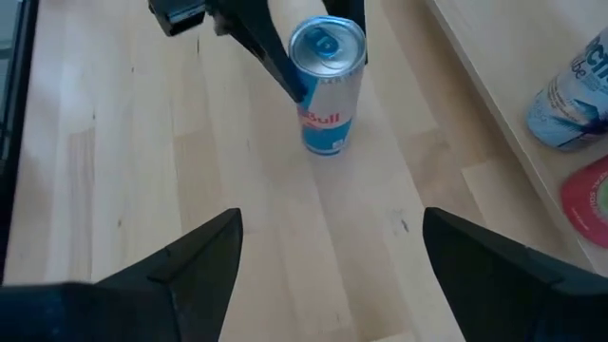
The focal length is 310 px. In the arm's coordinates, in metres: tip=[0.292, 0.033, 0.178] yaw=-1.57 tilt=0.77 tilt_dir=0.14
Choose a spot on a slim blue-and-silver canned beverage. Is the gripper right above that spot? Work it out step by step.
Slim blue-and-silver canned beverage: pixel (326, 85)
Going straight down, the gripper lands at: (343, 273)
Gap right in the picture ~ -0.004 m
Gap up in the picture ~ 0.106 m
Picture right, in the arm's axes = (cos(yaw), sin(yaw)) = (cos(-1.57), sin(-1.57)) = (0.001, -1.000)
Picture up, in the arm's axes = (-sin(yaw), cos(yaw)) = (1.000, 0.001)
Move = gap right * picture right + gap up * picture up = -0.004 * (0.001, -1.000) + 0.106 * (1.000, 0.001) = (0.106, 0.004) m
New position = tip + move = (0.292, 0.033) + (0.106, 0.004) = (0.398, 0.037) m
Length of the move = sqrt(0.106**2 + 0.004**2) = 0.106 m
Lined up (within 0.02 m)? 0.106 >= 0.02, so no
